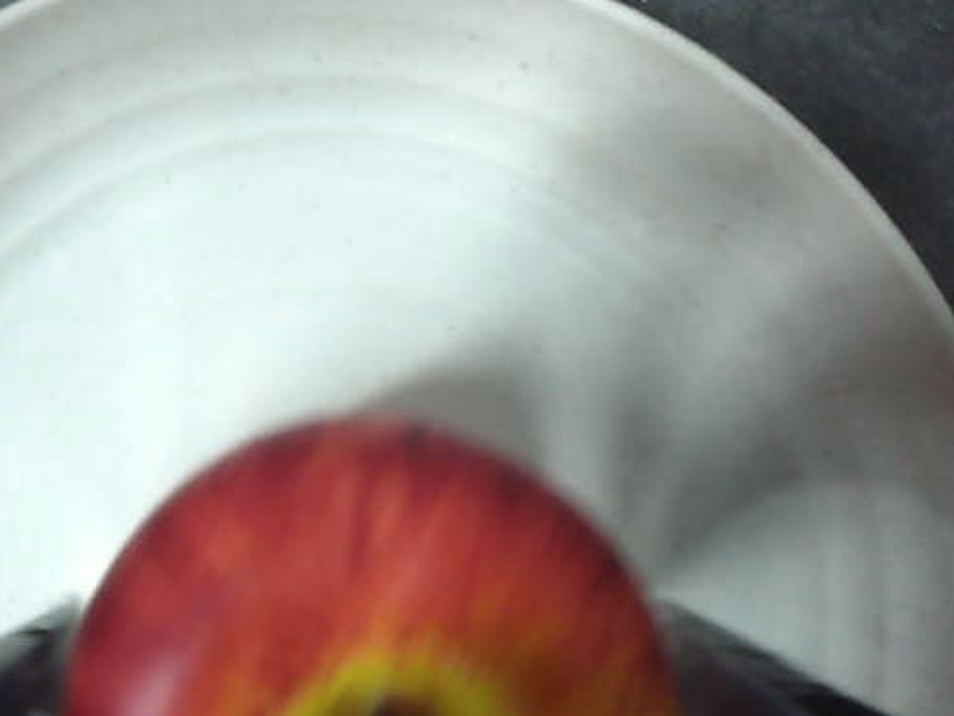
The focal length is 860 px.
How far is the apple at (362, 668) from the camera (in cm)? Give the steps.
Actual size ≈ 6.1 cm
Edges: (70, 668), (667, 668)
Apparent size = 667 - 70 = 597 px
Distance = focal length · actual size / apparent size = 860 · 6.1 / 597 = 8.8 cm
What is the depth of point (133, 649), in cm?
8.4
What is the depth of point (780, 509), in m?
0.133
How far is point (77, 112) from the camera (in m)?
0.125
